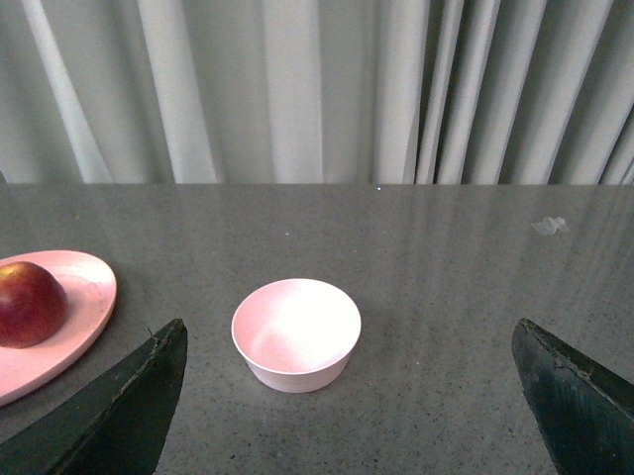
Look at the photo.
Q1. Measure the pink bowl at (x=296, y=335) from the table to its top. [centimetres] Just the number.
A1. 4

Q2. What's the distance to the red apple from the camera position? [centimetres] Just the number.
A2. 38

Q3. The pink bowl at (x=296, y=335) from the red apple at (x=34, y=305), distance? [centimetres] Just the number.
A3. 26

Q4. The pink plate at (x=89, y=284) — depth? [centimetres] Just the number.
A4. 47

